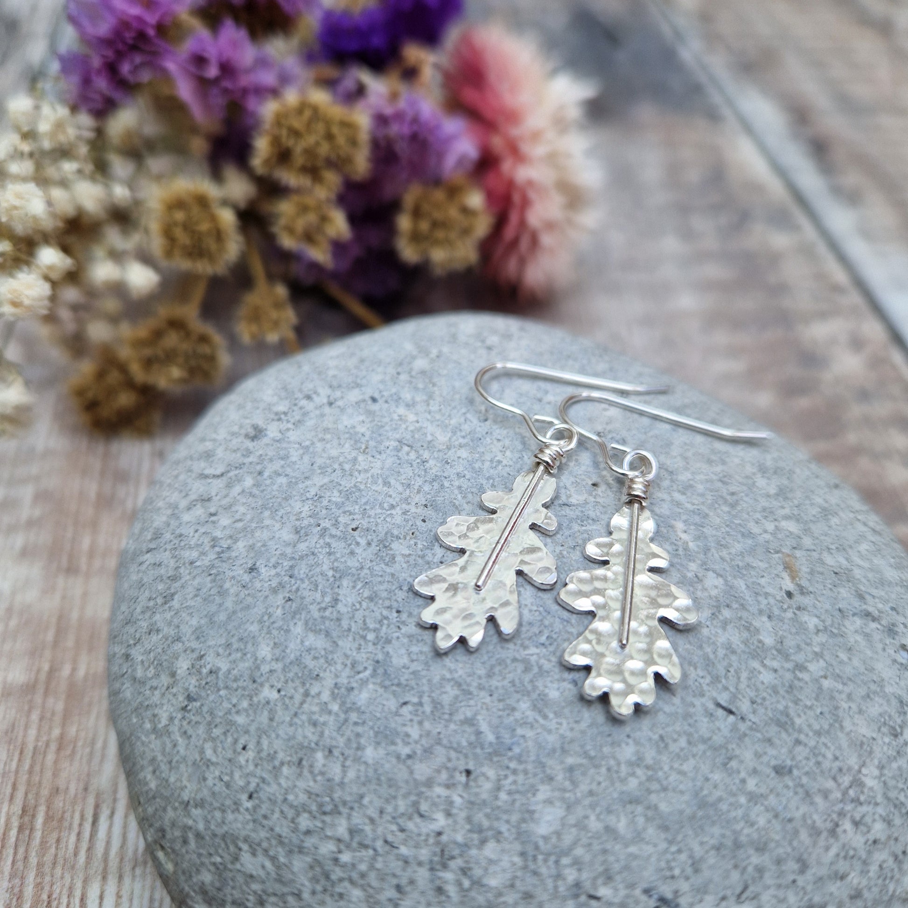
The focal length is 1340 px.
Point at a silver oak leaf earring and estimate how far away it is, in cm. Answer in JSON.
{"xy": [629, 577], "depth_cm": 12.4}
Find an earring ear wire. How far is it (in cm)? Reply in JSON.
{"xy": [653, 415], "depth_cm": 14.1}
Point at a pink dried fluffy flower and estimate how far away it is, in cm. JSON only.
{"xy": [525, 154], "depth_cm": 17.2}
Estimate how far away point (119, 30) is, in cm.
14.9
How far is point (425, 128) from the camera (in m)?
0.163
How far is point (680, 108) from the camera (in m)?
0.221
